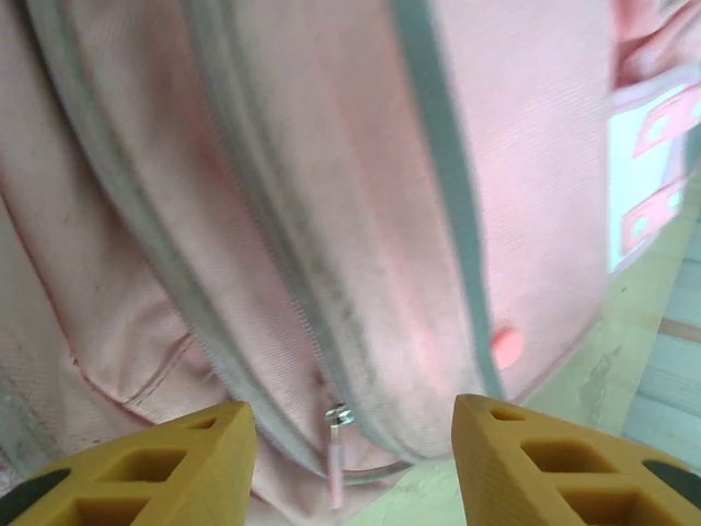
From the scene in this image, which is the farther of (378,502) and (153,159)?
(378,502)

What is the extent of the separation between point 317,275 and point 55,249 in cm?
6.0

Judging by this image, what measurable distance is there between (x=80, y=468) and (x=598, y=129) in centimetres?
19.5

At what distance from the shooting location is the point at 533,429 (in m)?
0.074

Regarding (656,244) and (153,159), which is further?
(656,244)

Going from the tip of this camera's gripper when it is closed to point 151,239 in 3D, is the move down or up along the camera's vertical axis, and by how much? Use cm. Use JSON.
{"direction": "up", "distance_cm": 4.0}

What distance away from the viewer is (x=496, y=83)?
0.446 feet

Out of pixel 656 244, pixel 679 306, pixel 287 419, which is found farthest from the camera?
pixel 679 306

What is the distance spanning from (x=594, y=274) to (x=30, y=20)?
8.56 inches

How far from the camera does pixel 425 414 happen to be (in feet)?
0.485

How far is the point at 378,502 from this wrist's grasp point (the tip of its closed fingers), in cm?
22.2

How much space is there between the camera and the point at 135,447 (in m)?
0.072

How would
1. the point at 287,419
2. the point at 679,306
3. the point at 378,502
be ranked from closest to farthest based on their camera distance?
the point at 287,419
the point at 378,502
the point at 679,306

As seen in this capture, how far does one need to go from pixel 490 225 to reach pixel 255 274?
0.285 ft

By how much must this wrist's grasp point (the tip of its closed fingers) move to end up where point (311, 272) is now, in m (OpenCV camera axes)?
(-0.011, -0.032, 0.017)

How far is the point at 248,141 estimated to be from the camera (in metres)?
0.094

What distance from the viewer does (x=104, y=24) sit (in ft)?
0.272

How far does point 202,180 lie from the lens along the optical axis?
0.101 m

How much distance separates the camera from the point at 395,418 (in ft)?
0.465

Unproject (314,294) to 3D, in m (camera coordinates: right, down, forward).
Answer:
(-0.008, 0.008, 0.114)

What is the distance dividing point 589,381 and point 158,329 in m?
0.526

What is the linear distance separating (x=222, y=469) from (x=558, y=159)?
0.502ft

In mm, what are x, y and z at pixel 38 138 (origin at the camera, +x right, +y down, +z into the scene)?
(-64, -26, 88)

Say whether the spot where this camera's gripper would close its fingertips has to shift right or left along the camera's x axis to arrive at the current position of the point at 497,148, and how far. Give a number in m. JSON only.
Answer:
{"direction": "right", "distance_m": 0.049}

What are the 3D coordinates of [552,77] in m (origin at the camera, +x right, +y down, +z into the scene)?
(0.071, -0.064, 0.147)

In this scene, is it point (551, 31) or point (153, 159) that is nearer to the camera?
point (153, 159)

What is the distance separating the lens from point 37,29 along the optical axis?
8.1cm
